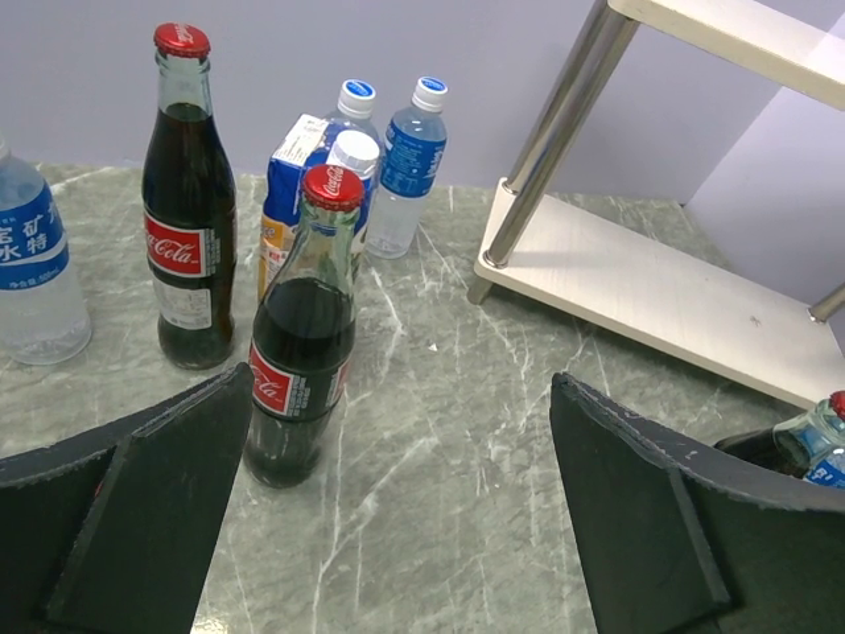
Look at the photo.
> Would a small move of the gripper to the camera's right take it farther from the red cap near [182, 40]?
yes
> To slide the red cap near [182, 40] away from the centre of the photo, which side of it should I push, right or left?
right
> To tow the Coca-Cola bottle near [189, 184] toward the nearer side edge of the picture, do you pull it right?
no
